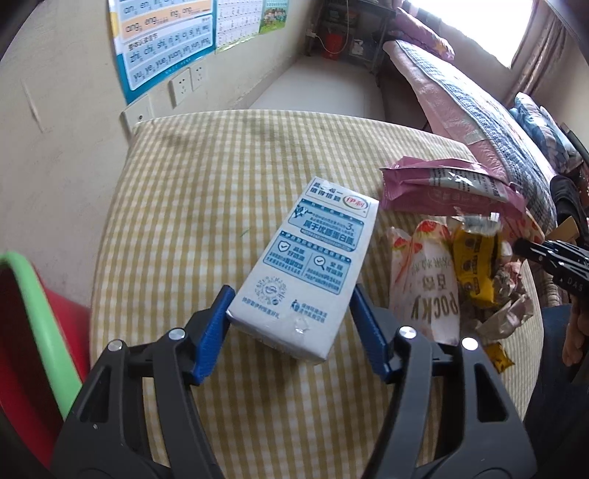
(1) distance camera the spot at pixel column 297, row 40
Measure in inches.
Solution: 50.8
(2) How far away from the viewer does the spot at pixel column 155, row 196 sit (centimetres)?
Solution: 17.0
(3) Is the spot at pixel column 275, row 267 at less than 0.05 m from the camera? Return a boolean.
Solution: false
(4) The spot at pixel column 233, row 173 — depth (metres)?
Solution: 0.193
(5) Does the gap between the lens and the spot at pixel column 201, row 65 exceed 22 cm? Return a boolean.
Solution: true
